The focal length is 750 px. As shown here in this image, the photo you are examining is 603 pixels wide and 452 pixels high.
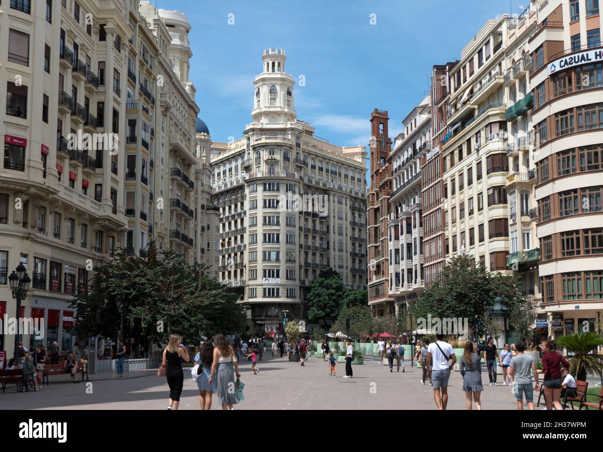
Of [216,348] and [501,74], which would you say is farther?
[501,74]

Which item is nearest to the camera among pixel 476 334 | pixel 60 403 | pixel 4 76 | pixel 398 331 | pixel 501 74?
pixel 60 403

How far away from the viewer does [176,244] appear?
230ft

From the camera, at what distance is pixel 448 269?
174 ft

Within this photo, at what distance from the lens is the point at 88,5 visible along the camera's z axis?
4796 centimetres

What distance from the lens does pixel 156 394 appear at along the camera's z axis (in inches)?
898

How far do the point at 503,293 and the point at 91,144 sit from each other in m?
28.7

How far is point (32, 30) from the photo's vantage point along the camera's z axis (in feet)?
127

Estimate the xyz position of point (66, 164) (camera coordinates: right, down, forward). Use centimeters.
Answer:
(-1374, -362, 4405)

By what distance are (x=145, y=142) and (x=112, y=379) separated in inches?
1157

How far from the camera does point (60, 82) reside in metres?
43.0

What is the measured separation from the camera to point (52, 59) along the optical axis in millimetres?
40615

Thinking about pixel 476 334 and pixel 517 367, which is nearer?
pixel 517 367

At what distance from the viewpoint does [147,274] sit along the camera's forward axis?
40.1 m

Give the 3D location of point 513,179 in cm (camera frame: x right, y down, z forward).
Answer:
(1564, -339, 5532)

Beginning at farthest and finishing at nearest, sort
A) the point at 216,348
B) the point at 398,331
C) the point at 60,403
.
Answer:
the point at 398,331, the point at 60,403, the point at 216,348

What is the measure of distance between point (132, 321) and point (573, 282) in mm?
26775

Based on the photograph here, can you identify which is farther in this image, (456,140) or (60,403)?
(456,140)

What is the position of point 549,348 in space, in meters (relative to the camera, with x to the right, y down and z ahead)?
(5.30, 2.63, 16.07)

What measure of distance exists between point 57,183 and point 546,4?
3470cm

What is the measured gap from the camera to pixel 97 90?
162ft

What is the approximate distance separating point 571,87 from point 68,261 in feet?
107

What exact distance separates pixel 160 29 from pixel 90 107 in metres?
20.9
